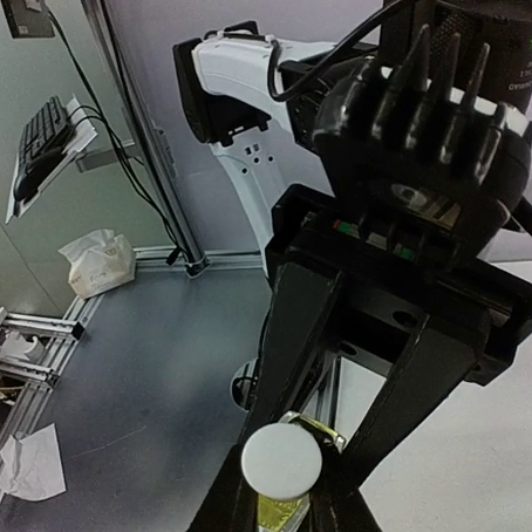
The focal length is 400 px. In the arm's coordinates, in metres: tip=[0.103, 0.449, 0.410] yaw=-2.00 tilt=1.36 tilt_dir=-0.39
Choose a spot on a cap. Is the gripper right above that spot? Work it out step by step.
Cap: at (282, 459)
Spot straight below the gripper: below the image
Error right in the image ≈ -0.001 m
Error up in the image ≈ -0.006 m, ignoring height (the point only appears above the landing spot because of the viewpoint)
Image right, in the arm's axes = (cos(yaw), sin(yaw)) = (cos(-2.00), sin(-2.00)) = (-0.416, -0.909)
Image up, in the arm's axes = (-sin(yaw), cos(yaw)) = (0.909, -0.416)
Move = error right · image right + error up · image up = -0.001 · (-0.416, -0.909) + (-0.006) · (0.909, -0.416) = (-0.005, 0.003) m
New position = tip + move = (0.103, 0.449) + (-0.005, 0.003) = (0.098, 0.452) m
Distance to move = √((-0.005)² + 0.003²) = 0.006 m
Lined up (within 0.02 m)? 0.006 < 0.02, so yes
